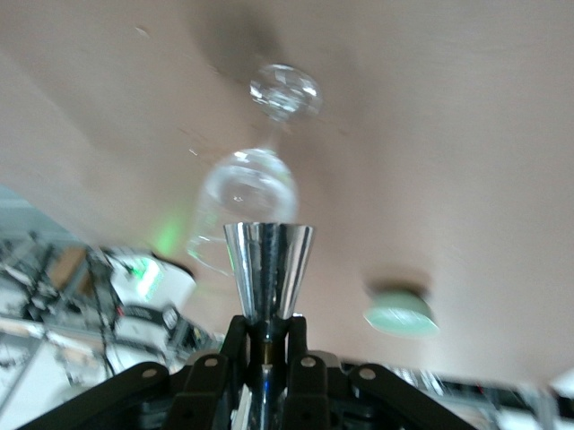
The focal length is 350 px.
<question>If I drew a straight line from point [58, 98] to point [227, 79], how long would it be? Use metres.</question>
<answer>0.239 metres</answer>
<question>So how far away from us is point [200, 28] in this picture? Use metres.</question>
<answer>0.318 metres</answer>
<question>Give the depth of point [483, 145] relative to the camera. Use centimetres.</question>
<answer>36.1 centimetres</answer>
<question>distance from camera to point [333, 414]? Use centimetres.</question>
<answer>10.6 centimetres</answer>
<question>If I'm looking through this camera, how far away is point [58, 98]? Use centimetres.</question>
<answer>43.5 centimetres</answer>
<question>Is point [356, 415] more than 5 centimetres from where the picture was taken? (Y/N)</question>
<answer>Y</answer>
